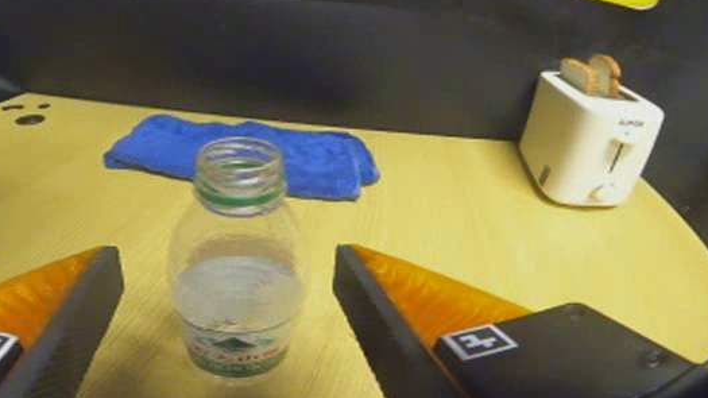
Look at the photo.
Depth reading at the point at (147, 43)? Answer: approximately 22.2in
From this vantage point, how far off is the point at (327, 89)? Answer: approximately 24.9in
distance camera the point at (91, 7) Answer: approximately 19.8in
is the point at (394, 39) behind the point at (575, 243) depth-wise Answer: yes
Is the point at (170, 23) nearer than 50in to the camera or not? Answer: yes
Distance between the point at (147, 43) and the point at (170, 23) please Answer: approximately 2.3in
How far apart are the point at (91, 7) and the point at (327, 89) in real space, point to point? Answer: approximately 16.0in
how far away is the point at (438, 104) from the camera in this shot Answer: approximately 25.6in
